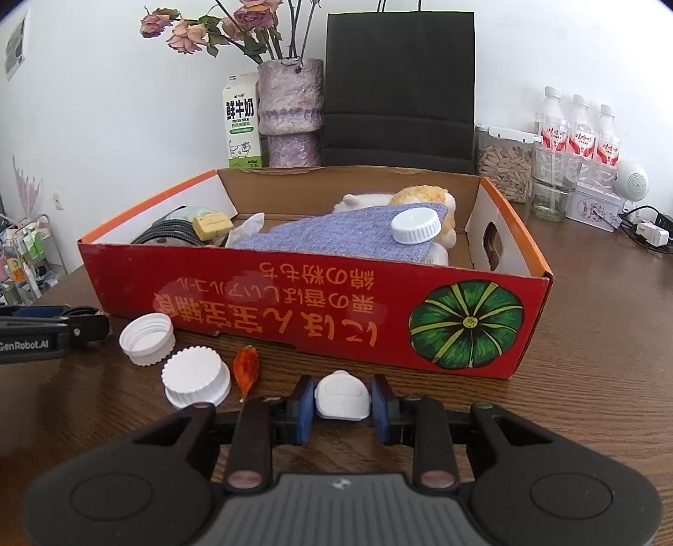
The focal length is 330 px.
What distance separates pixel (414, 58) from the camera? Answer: Its depth is about 44.1 cm.
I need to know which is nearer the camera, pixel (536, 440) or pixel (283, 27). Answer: pixel (536, 440)
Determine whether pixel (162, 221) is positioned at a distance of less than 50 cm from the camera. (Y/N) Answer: Y
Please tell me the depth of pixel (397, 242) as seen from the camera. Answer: About 19.5 cm from the camera.
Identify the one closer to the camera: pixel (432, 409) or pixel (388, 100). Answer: It looks like pixel (432, 409) is nearer.
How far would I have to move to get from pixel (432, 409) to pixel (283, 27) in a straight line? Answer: They're about 64.0 cm apart.
